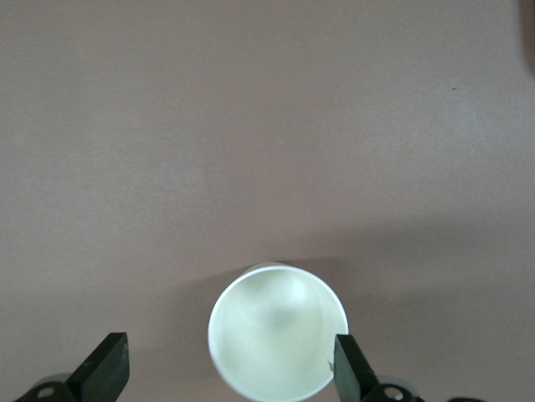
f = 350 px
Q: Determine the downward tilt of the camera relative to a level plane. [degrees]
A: 87 deg.
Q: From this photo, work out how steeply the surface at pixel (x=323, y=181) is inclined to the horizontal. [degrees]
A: 0 deg.
